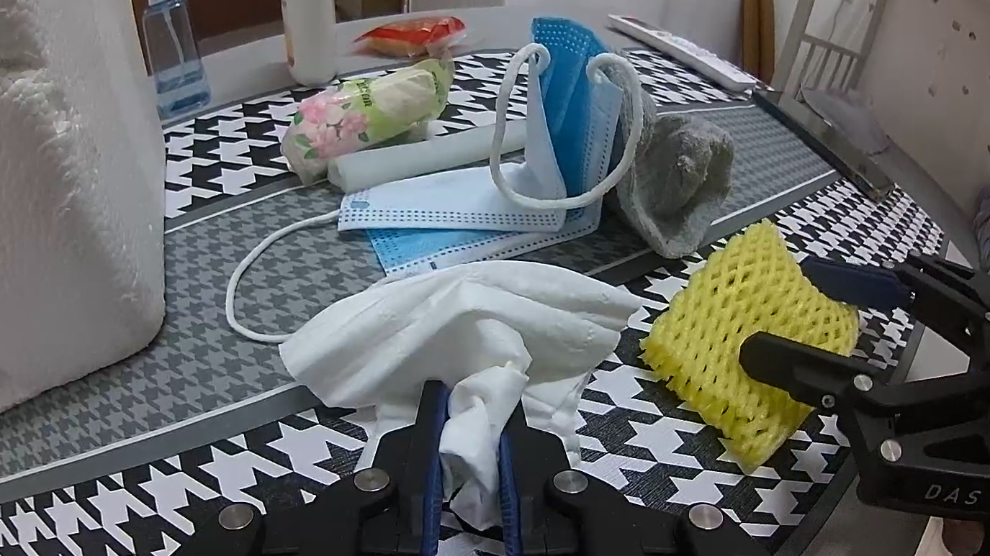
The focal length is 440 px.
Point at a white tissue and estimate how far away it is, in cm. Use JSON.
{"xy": [500, 331], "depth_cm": 10.8}
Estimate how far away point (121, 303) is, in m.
0.112
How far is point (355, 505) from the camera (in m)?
0.070
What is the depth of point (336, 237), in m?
0.176
